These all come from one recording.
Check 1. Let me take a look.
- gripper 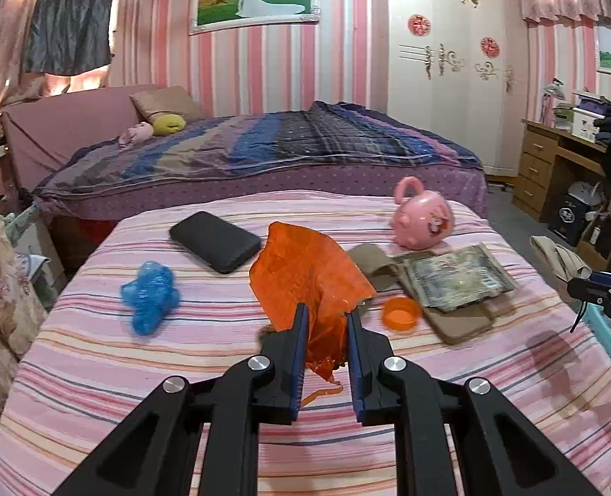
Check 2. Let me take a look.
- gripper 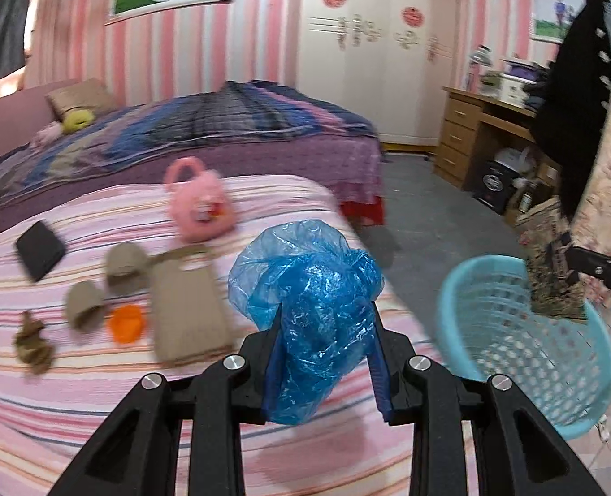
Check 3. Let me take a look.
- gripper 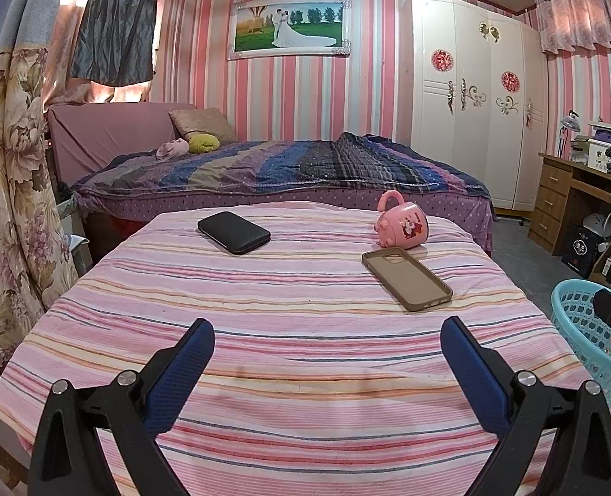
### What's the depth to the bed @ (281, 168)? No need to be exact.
Roughly 1.12 metres from the viewpoint.

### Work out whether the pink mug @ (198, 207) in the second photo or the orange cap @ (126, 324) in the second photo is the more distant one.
The pink mug is further.

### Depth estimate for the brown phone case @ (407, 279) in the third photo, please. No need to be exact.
0.37 metres or so.

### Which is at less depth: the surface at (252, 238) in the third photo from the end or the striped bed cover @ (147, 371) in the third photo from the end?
Closer: the striped bed cover @ (147, 371) in the third photo from the end

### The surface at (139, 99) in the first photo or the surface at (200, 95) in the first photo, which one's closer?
The surface at (139, 99) in the first photo is closest.

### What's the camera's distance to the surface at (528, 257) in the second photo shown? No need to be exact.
Roughly 0.21 metres from the viewpoint.

